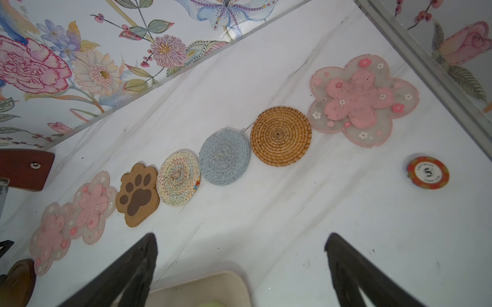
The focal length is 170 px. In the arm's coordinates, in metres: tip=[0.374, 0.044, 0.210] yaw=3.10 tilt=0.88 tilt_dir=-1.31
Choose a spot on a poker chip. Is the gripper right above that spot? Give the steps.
Poker chip: pixel (428, 173)
Spot straight below the gripper: (280, 224)
Error right in the picture ~ 0.195 m
Error up in the picture ~ 0.059 m
Picture right, in the arm's axes = (cos(yaw), sin(yaw)) = (cos(3.10), sin(3.10)) = (-0.999, 0.042)
Picture up, in the arm's axes = (-sin(yaw), cos(yaw)) = (-0.042, -0.999)
Move = error right * picture right + error up * picture up = 0.195 * (-0.999, 0.042) + 0.059 * (-0.042, -0.999) = (-0.197, -0.051) m
Goal = tip + move = (0.374, 0.044) + (-0.197, -0.051) = (0.177, -0.007) m
Length of the move = sqrt((-0.197)**2 + (-0.051)**2) = 0.203 m
Lined up (within 0.02 m)? 0.203 >= 0.02, so no
